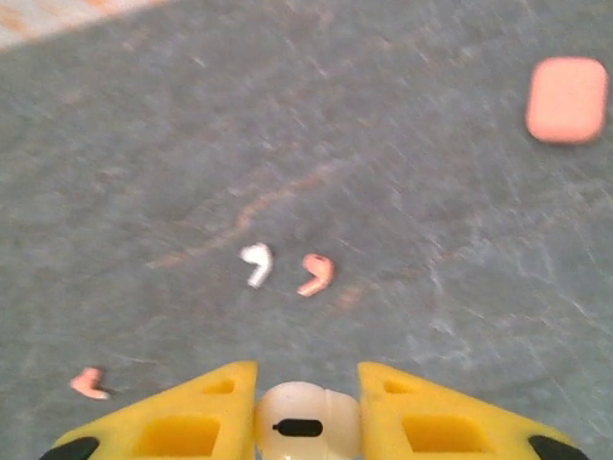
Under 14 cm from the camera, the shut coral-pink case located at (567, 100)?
No
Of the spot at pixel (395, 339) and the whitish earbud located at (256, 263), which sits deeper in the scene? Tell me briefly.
It's the whitish earbud located at (256, 263).
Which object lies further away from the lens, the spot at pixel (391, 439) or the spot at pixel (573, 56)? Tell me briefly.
The spot at pixel (573, 56) is the farther one.
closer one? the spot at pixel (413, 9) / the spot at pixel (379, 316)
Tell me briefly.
The spot at pixel (379, 316) is in front.
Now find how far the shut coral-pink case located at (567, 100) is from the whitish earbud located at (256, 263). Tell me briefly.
Roughly 24.7 cm in a straight line.
